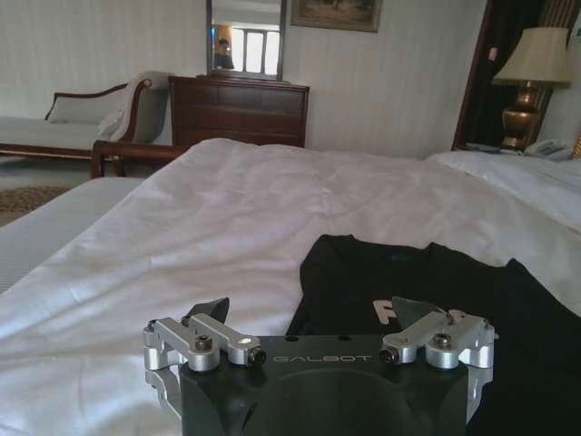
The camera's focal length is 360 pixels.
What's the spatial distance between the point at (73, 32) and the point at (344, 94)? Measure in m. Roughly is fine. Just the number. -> 2.5
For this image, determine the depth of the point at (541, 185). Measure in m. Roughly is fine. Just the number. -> 1.1
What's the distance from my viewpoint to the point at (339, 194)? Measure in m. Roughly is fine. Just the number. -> 1.0
